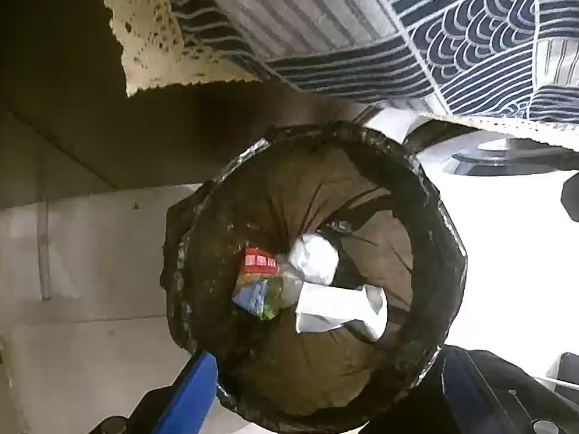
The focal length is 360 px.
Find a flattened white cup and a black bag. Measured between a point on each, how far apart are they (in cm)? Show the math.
Flattened white cup: at (340, 309), depth: about 34.5 cm
Black bag: at (433, 247), depth: about 32.3 cm
Offset in the image plane: about 10.3 cm
Depth offset = 34.5 - 32.3 = 2.2 cm
Total distance = sqrt(offset in the image plane^2 + depth offset^2) = sqrt(10.3^2 + 2.2^2) = 10.5 cm
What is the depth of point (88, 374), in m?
0.663
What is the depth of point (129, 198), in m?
0.678
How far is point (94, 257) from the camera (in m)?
0.661
